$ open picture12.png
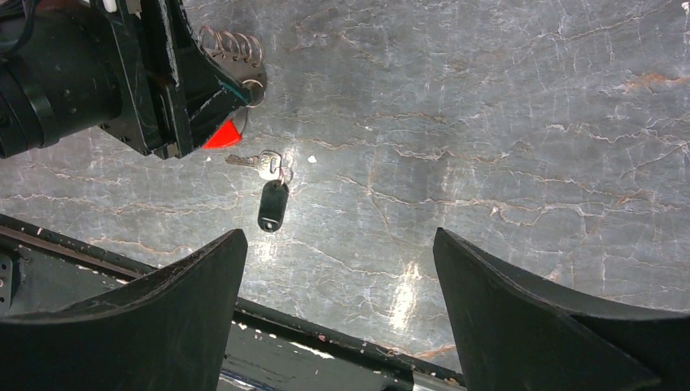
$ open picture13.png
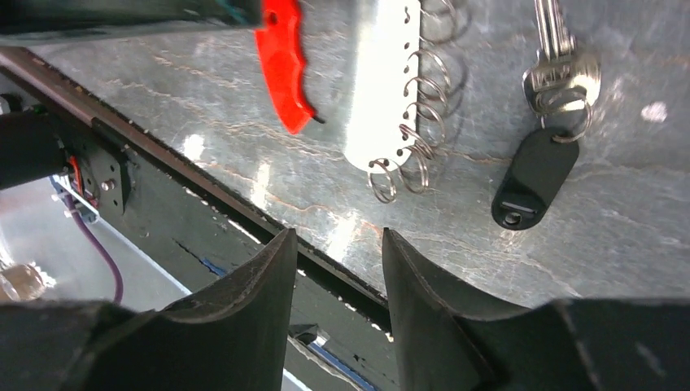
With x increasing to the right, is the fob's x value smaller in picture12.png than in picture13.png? yes
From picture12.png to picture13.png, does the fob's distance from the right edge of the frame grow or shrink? shrink
